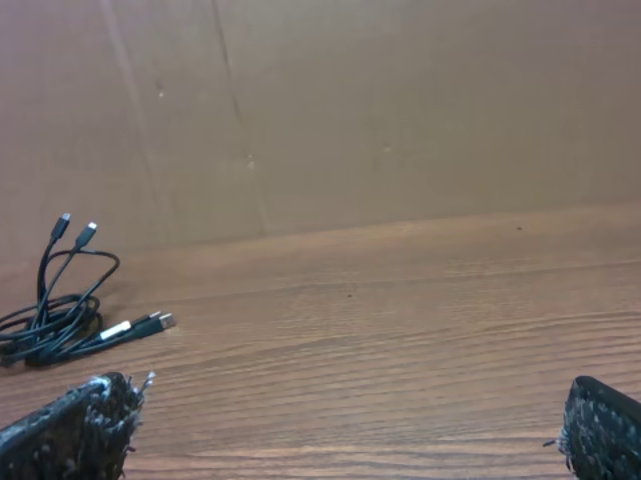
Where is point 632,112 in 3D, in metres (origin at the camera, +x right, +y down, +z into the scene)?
(0.399, -0.163, 0.517)

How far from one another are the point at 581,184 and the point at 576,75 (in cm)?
14.6

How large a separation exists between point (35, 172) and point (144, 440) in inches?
19.43

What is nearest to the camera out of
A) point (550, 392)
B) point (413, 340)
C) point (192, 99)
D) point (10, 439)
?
point (10, 439)

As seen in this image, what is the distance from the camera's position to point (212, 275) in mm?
568

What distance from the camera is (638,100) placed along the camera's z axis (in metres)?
0.510

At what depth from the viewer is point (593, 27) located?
484mm

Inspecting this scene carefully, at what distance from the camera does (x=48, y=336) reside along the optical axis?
0.453 meters

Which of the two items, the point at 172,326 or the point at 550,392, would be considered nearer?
the point at 550,392

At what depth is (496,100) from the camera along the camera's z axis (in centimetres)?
53.5

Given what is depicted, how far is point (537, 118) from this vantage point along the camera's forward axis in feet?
1.760

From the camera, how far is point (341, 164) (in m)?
0.596

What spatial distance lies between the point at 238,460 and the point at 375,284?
23.5 cm

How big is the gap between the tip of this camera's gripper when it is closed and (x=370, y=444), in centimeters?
23.0

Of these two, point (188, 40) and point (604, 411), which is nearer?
point (604, 411)

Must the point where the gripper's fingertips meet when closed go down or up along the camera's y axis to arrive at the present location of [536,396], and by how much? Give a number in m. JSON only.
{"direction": "down", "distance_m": 0.081}

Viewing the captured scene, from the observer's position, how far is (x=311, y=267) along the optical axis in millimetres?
545

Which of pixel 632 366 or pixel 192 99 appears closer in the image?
pixel 632 366

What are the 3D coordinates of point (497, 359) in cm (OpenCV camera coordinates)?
(14.6, 9.8, 34.5)

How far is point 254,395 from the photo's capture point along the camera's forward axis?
360 millimetres

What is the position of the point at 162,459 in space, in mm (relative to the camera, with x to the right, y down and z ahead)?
(-113, 158, 320)

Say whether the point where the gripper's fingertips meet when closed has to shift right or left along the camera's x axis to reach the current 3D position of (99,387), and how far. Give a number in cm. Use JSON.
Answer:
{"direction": "left", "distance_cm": 4.9}

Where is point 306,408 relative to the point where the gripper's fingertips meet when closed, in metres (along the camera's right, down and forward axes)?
(-0.018, 0.096, 0.243)

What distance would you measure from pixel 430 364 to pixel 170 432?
0.693 feet

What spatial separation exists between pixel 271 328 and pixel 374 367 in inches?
4.84

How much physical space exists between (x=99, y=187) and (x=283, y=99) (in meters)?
0.306

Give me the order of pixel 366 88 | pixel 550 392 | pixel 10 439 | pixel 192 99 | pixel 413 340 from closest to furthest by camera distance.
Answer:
pixel 10 439 → pixel 550 392 → pixel 413 340 → pixel 366 88 → pixel 192 99
